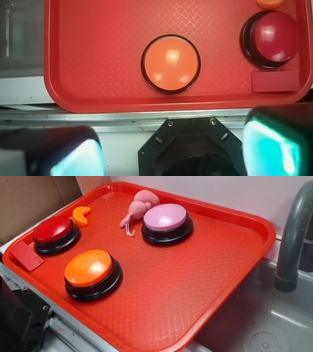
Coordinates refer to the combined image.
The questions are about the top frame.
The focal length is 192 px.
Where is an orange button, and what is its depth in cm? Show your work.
Position in the image: (171, 64)
Edges: (150, 43), (191, 84)
Apparent size = √((191 - 150)² + (84 - 43)²) = 58 px
Real size ≈ 8.0 cm
Depth = focal length × real size / apparent size = 192 × 8.0 / 58 = 26.5 cm
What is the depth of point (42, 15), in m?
0.29
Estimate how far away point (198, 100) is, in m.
0.28
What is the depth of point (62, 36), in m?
0.29
